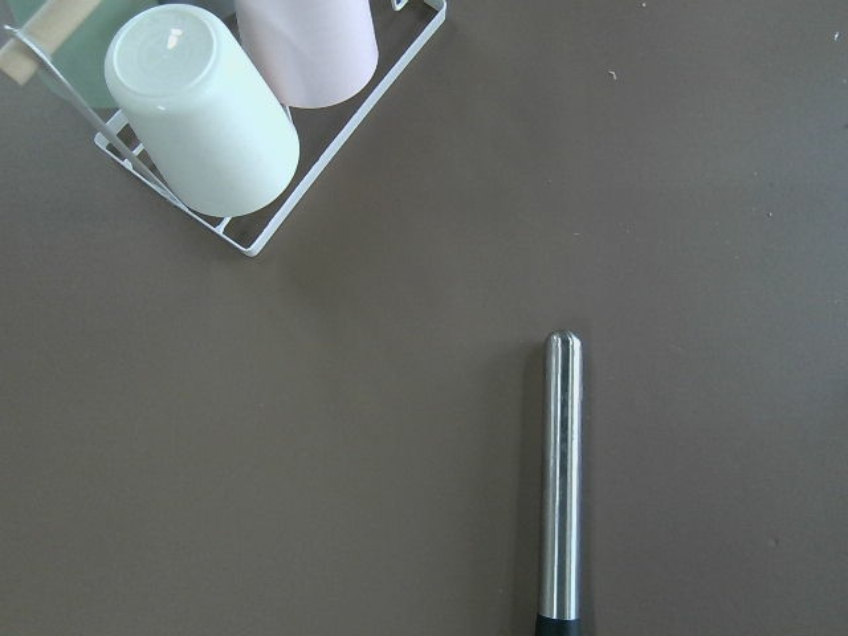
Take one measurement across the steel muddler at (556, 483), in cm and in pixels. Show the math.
Real size ≈ 2.4 cm
Edges: (542, 483), (580, 484)
Size in pixels = √((580 - 542)² + (484 - 483)²) = 38 px
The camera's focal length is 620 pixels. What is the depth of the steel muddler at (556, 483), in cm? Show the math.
Depth = focal length · real size / size in pixels = 620 · 2.4 / 38 = 39.2 cm
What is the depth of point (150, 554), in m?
0.380
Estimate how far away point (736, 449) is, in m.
0.404
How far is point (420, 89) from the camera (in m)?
0.440
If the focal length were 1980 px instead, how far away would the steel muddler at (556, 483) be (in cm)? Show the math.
Depth = focal length · real size / size in pixels = 1980 · 2.4 / 38 = 125.1 cm
